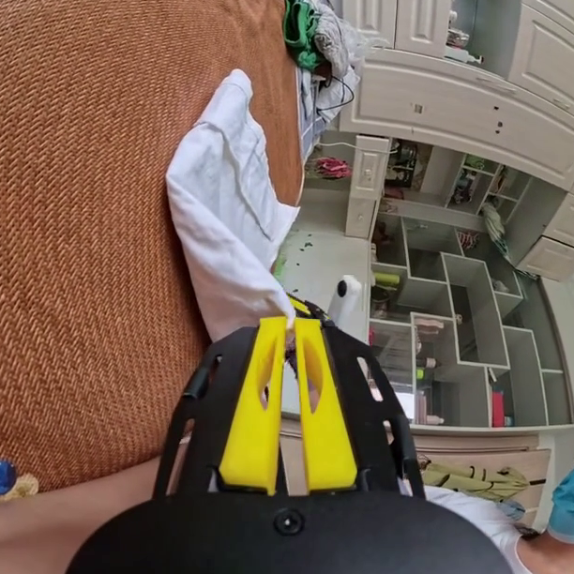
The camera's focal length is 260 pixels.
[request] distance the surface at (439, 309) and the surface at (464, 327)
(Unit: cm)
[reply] Close to 56.0 cm.
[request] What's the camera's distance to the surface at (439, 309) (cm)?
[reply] Its depth is about 252.2 cm.
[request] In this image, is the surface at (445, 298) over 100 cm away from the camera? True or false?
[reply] True
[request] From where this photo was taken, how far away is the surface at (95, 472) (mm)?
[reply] 177 mm from the camera.
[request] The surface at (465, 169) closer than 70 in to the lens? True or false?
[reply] False
